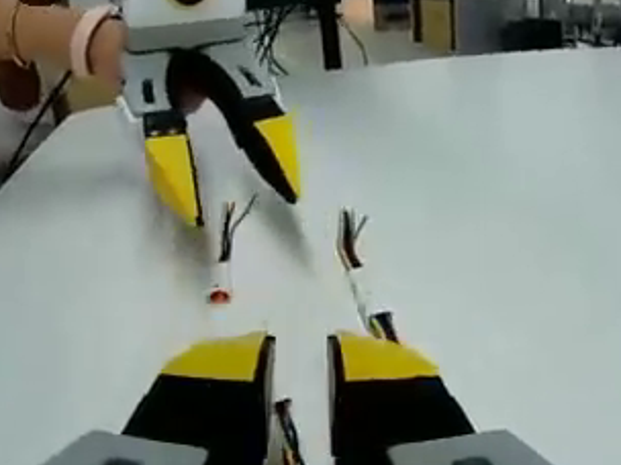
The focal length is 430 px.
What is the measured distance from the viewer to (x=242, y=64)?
0.245m

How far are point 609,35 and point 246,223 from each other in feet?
17.267

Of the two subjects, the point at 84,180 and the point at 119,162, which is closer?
the point at 84,180

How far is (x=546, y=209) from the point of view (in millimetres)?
243

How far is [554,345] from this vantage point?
15.5 centimetres

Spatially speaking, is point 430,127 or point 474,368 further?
point 430,127

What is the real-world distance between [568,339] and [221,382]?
5.61 inches

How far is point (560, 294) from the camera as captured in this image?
17.9 centimetres

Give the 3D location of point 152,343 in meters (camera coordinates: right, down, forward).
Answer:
(-0.068, 0.051, 0.179)

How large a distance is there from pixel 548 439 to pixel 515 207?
163 mm

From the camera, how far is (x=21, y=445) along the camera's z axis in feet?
0.409

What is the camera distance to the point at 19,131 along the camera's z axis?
596 mm

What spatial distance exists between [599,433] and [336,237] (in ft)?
0.561

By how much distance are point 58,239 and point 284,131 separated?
171 millimetres

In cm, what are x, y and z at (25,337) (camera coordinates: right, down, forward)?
(-13.7, 5.9, 17.6)

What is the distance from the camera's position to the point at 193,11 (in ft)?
0.734

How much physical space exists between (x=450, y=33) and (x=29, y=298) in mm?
5247

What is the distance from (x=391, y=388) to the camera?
8.9cm

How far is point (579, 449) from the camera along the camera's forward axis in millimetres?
113

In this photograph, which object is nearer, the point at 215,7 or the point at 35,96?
the point at 215,7

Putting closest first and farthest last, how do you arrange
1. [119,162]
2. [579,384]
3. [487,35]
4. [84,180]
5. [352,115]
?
[579,384] → [84,180] → [119,162] → [352,115] → [487,35]

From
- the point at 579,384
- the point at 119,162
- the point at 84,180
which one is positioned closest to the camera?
the point at 579,384

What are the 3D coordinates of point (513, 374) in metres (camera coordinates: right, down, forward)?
(0.077, 0.058, 0.148)
